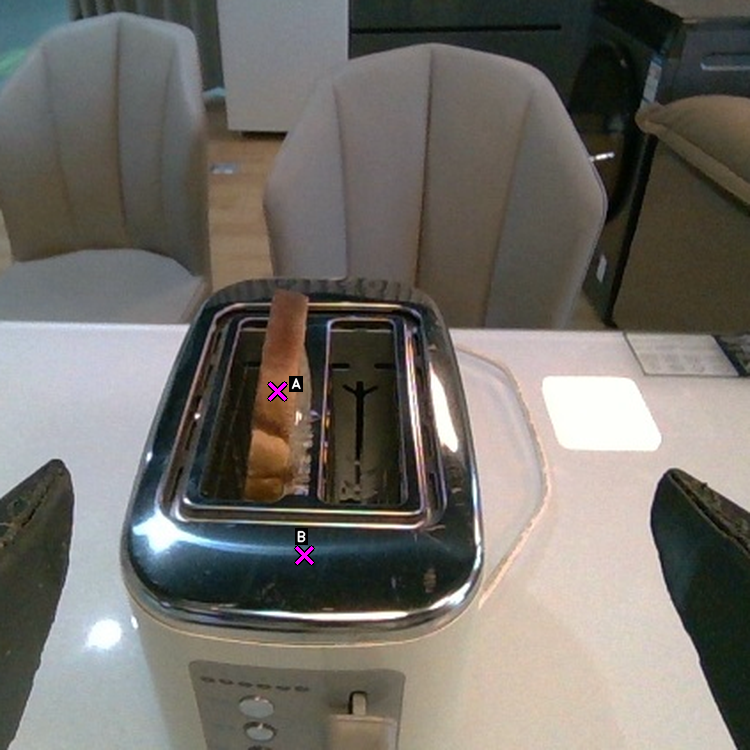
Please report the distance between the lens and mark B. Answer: 0.279 m.
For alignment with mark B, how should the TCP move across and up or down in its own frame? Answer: 0.008 m left / 0.147 m down.
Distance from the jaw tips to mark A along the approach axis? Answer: 0.193 m.
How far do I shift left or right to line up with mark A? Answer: 0.021 m left.
